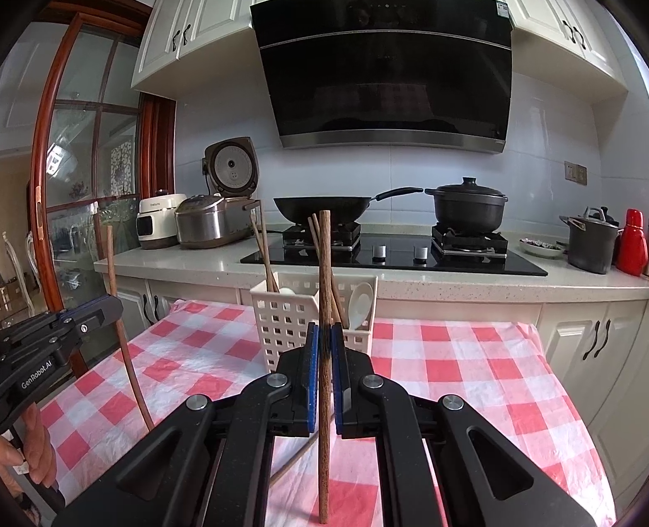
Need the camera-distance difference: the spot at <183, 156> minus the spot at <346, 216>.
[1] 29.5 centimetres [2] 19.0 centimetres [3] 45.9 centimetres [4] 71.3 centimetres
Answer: [3]
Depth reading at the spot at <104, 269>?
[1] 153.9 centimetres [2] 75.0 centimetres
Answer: [2]
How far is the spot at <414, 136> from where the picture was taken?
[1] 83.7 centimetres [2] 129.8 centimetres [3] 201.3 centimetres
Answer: [1]
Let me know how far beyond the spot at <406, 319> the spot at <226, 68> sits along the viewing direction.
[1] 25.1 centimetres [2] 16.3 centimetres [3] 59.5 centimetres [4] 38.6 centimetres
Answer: [4]
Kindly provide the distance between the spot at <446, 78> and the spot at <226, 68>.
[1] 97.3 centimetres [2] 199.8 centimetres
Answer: [1]
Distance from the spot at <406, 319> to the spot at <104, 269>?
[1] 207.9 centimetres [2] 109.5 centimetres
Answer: [2]
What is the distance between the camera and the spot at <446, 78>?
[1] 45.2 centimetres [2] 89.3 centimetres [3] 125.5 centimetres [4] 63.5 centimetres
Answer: [4]
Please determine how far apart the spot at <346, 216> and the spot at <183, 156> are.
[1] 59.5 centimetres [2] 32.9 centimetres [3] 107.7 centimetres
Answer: [3]
